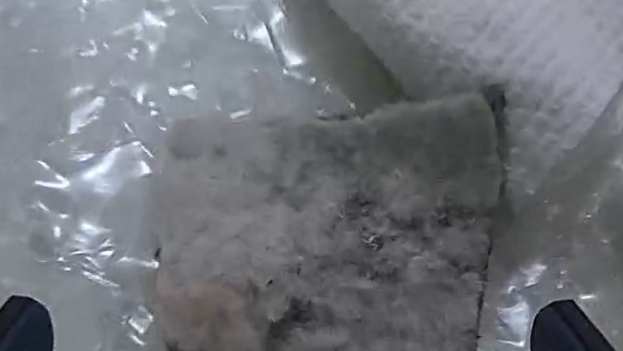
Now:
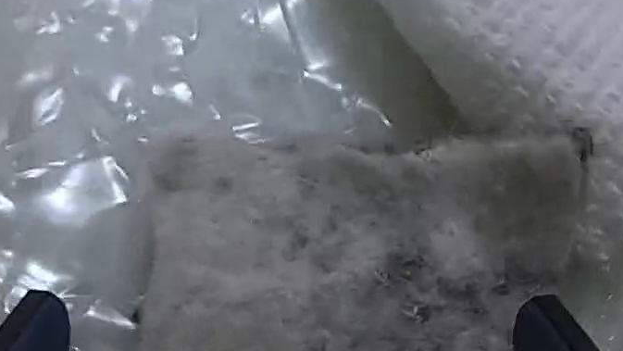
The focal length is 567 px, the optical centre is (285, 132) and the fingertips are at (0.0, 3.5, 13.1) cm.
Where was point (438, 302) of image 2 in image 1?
[390, 233]
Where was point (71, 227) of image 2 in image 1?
[111, 193]
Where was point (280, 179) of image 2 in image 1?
[262, 145]
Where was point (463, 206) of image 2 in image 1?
[403, 155]
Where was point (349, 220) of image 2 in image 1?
[315, 172]
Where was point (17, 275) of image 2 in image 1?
[70, 232]
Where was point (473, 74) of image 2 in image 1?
[404, 54]
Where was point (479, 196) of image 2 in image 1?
[414, 146]
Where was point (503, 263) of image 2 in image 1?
[442, 200]
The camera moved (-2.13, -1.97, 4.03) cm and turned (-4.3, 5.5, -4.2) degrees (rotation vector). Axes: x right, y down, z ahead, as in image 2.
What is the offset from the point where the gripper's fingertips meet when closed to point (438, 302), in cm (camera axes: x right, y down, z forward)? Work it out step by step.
Match in image 1: (390, 233)
Lens distortion: noticeable, but triangulation still works here
Without the rotation = (390, 233) rotated by (4.3, -5.5, 4.2) degrees = (328, 194)
Shift in x = 328 - 438 = -110 px
Pixels from centre = 328 - 285 = 43 px
Depth = (focal length * move right - pixels from centre * move ahead) / shift = (567 * (-2.13) - 43 * 4.03) / (-110) = (-1207.71 - 173.29) / (-110) = -1381 / (-110) = 12.6 cm
Right of the camera ~ 3.6 cm
Down from the camera ~ 4.0 cm
Offset = (right, down, depth) - fingertips = (3.6, 4.0, 12.6) - (0.0, 3.5, 13.1) = (3.6, 0.5, -0.5) cm
If I closed now, would that point be between the fingertips? maybe
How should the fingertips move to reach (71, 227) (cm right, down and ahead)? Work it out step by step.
Match in image 1: (111, 193)
Lens distortion: noticeable, but triangulation still works here
Without the rotation = (111, 193) rotated by (4.3, -5.5, 4.2) degrees = (48, 136)
Shift in y = 136 - 227 = -91 px
Pixels from centre = 136 - 132 = 4 px
Depth = (focal length * move down - pixels from centre * move ahead) / shift = (567 * (-1.97) - 4 * 4.03) / (-91) = (-1116.99 - 16.12) / (-91) = -1133.11 / (-91) = 12.5 cm
Right of the camera ~ -5.0 cm
Down from the camera ~ 2.2 cm
Offset = (right, down, depth) - fingertips = (-5.0, 2.2, 12.5) - (0.0, 3.5, 13.1) = (-5.0, -1.3, -0.6) cm
If I closed now, would that point be between the fingertips? no
